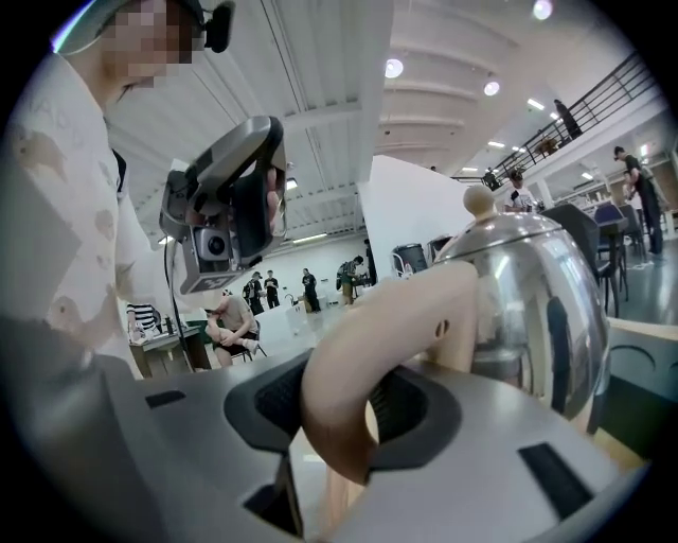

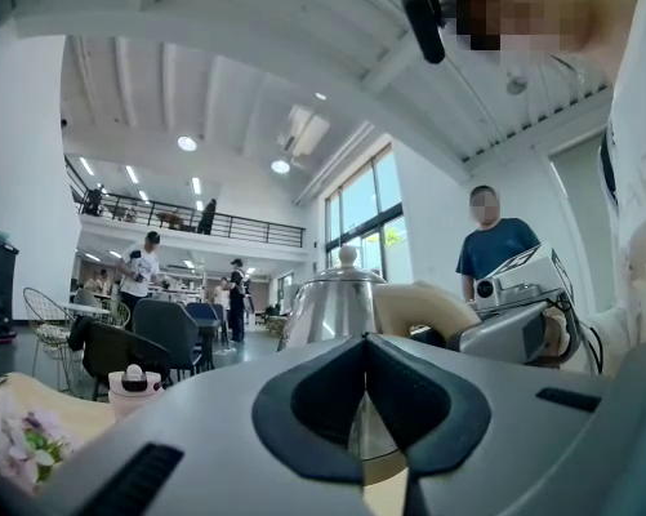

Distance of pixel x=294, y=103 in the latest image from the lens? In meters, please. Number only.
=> 3.90
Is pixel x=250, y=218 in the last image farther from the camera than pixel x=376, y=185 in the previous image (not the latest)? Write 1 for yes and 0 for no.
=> 1
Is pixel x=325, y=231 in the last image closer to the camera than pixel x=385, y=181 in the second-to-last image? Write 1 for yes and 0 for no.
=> 0
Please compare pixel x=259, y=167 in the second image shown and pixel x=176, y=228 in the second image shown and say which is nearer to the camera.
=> pixel x=176, y=228 in the second image shown
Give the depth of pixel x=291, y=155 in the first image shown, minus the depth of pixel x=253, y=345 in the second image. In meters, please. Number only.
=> -1.45
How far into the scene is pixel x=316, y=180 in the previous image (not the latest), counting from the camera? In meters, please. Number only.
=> 2.82
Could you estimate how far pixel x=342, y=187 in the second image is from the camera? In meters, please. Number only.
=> 5.98
